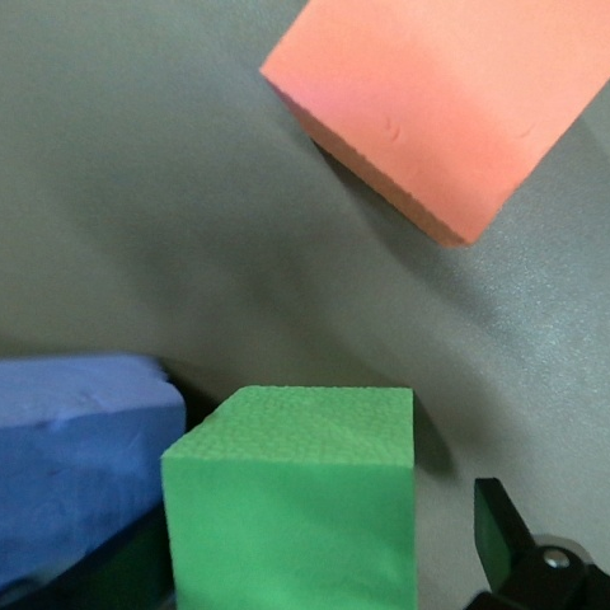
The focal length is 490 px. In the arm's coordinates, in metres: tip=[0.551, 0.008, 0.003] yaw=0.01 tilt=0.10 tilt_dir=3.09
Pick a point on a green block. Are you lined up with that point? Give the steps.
Green block: at (289, 489)
Spot straight below the gripper: (331, 486)
Offset right in the picture ≈ -0.001 m
Offset up in the picture ≈ 0.025 m
Picture right, in the arm's axes = (cos(yaw), sin(yaw)) = (cos(0.01), sin(0.01)) = (1.000, 0.010)
Picture up, in the arm's axes = (-sin(yaw), cos(yaw)) = (-0.010, 1.000)
Move = offset right · picture right + offset up · picture up = -0.001 · (1.000, 0.010) + 0.025 · (-0.010, 1.000) = (-0.001, 0.025) m
Goal = tip + move = (0.551, 0.008) + (-0.001, 0.025) = (0.550, 0.033) m
Length of the move = √((-0.001)² + 0.025²) = 0.025 m
Lined up (within 0.02 m)? 0.025 ≥ 0.02, so no
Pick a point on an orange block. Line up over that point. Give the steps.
Orange block: at (441, 98)
Spot straight below the gripper: (331, 486)
Offset right in the picture ≈ 0.032 m
Offset up in the picture ≈ 0.108 m
Picture right, in the arm's axes = (cos(yaw), sin(yaw)) = (cos(0.01), sin(0.01)) = (1.000, 0.010)
Picture up, in the arm's axes = (-sin(yaw), cos(yaw)) = (-0.010, 1.000)
Move = offset right · picture right + offset up · picture up = 0.032 · (1.000, 0.010) + 0.108 · (-0.010, 1.000) = (0.031, 0.108) m
Goal = tip + move = (0.551, 0.008) + (0.031, 0.108) = (0.582, 0.116) m
Length of the move = √(0.031² + 0.108²) = 0.112 m
Already lined up (within 0.02 m)? 0.112 ≥ 0.02, so no
